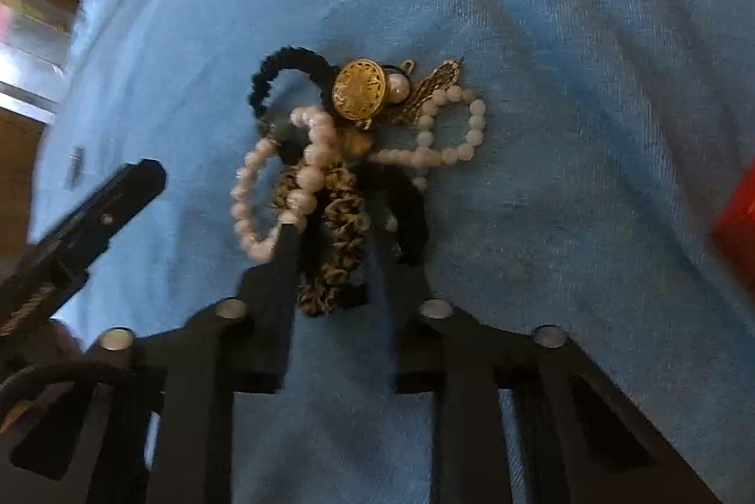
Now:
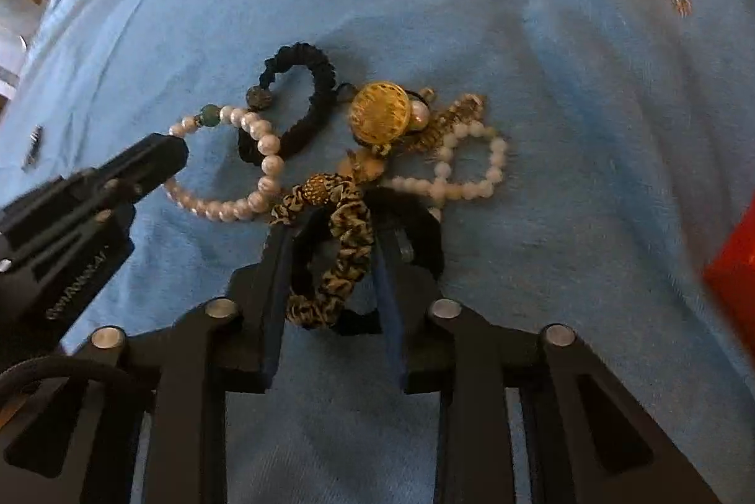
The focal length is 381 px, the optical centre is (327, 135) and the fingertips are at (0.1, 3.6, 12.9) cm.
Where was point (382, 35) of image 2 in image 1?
[364, 17]
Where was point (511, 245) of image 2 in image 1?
[496, 207]
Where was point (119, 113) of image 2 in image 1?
[147, 123]
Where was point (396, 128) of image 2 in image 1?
[374, 102]
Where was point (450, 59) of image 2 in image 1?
[429, 30]
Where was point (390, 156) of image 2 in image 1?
[374, 130]
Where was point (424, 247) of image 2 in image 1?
[408, 222]
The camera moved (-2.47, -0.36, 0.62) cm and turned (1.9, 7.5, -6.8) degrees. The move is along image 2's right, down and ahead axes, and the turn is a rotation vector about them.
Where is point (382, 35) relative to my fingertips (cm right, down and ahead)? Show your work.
Same point in image 1: (364, 17)
Lens distortion: small
Corrected for the turn = (364, 17) rotated by (-1.9, -7.5, 6.8) degrees = (327, 34)
Shift in x = 327 - 382 = -55 px
Pixels from centre = 327 - 327 = 0 px
Depth = (focal length * move right - pixels from centre * move ahead) / shift = (381 * (-2.47) - 0 * 0.62) / (-55) = (-941.07 - 0) / (-55) = -941.07 / (-55) = 17.1 cm
Right of the camera = (x - centre x) * depth / focal length = (382 - 327) * 17.1 / 381 = 2.5 cm
Down from the camera = (y - centre y) * depth / focal length = (35 - 135) * 17.1 / 381 = -4.5 cm
From the fingertips = (right, down, depth) - fingertips = (2.5, -4.5, 17.1) - (0.1, 3.6, 12.9) = (2.4, -8.1, 4.2) cm
Between the fingers? no
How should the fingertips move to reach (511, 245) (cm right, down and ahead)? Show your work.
Same point in image 1: (496, 207)
Lens distortion: too large to triangulate
Depth by eye ≈ 11.1 cm
Right of the camera ≈ 6.0 cm
Down from the camera ≈ 3.6 cm
From the fingertips = (right, down, depth) - fingertips = (6.0, 3.6, 11.1) - (0.1, 3.6, 12.9) = (5.9, 0.0, -1.8) cm
Between the fingers? no
